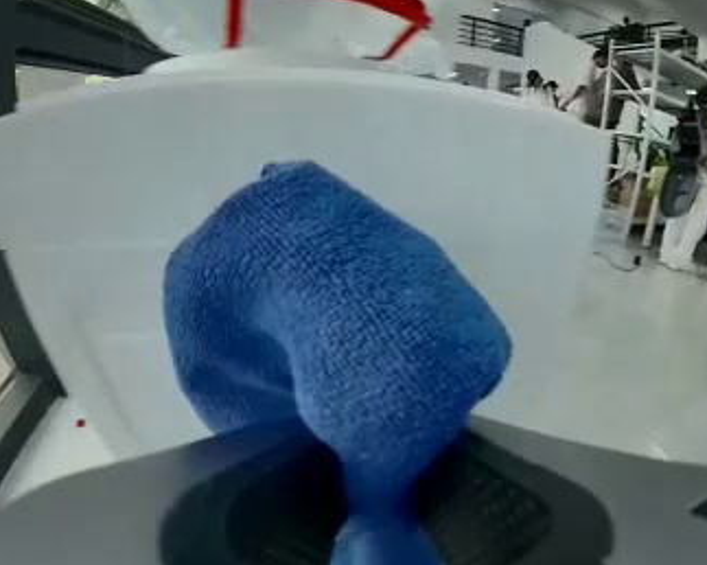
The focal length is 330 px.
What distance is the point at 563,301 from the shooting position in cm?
16.0

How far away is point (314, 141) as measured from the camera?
104 millimetres

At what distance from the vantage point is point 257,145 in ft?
0.34

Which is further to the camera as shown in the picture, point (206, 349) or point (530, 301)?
point (530, 301)

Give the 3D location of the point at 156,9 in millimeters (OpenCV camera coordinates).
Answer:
(-118, -153, 140)

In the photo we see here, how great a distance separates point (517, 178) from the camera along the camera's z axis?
0.400 ft

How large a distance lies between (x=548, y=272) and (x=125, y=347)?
0.651 ft

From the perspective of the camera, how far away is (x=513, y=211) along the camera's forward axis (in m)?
0.13

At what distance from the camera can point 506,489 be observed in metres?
0.06

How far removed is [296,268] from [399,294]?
0.081ft

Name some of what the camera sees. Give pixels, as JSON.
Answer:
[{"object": "water dispenser", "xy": [99, 215]}]

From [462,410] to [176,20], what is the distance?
9.03 inches

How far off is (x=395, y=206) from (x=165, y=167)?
3.23 inches

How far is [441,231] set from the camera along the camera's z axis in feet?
0.42

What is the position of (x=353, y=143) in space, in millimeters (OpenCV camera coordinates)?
(0, -47, 107)

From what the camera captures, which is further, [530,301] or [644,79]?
[644,79]

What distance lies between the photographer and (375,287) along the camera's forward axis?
0.243 feet
